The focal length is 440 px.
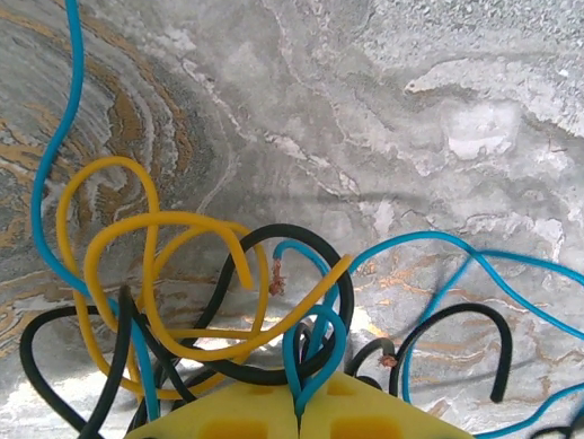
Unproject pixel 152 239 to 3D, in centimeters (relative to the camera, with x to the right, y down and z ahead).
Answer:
(-2.9, 0.4, 9.2)

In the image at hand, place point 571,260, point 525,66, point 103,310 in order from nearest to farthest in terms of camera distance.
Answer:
point 103,310 → point 525,66 → point 571,260

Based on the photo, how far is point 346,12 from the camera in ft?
0.337

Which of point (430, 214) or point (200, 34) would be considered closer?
point (200, 34)

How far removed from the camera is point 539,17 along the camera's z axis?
12.0cm

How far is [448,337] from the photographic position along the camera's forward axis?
0.442ft

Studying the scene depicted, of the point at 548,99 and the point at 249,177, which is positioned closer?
the point at 249,177

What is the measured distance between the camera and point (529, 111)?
126 mm

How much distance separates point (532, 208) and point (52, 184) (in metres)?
0.130

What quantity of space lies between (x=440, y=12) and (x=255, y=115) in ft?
0.176

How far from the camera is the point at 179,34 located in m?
0.092

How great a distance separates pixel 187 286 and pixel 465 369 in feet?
0.306

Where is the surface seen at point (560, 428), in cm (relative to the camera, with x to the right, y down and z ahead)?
(10.1, 7.8, 16.3)

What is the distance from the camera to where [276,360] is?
118 mm

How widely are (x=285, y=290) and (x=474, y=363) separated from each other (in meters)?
0.072

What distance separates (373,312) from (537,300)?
61 mm

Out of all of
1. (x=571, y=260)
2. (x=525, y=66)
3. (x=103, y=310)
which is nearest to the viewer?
(x=103, y=310)

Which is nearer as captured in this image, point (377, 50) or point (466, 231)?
point (377, 50)

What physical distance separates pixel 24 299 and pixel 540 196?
0.464 feet

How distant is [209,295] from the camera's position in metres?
0.107

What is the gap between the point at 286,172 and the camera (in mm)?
107

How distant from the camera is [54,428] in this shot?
0.102 meters

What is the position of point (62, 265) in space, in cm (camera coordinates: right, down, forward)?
(-4.9, 1.0, 9.4)
